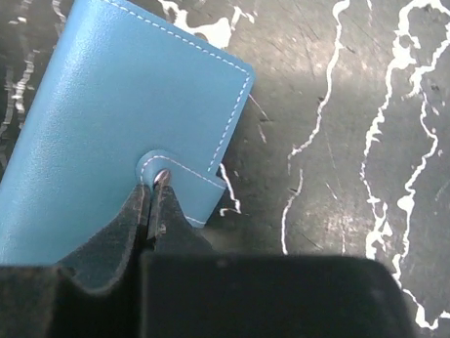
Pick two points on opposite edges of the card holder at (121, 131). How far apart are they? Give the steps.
True span ≈ 7.7 cm
Opposite edges: (25, 121), (219, 199)
Span in pixels = √((219 - 25)² + (199 - 121)²) = 209 px
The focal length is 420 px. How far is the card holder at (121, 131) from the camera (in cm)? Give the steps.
Distance = focal length × true span / span in pixels = 420 × 7.7 / 209 = 15.5 cm
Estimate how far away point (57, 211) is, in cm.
14.4
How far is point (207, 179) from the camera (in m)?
0.162
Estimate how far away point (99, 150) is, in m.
0.145
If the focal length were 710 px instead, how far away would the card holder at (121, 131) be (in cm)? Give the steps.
Distance = focal length × true span / span in pixels = 710 × 7.7 / 209 = 26.2 cm
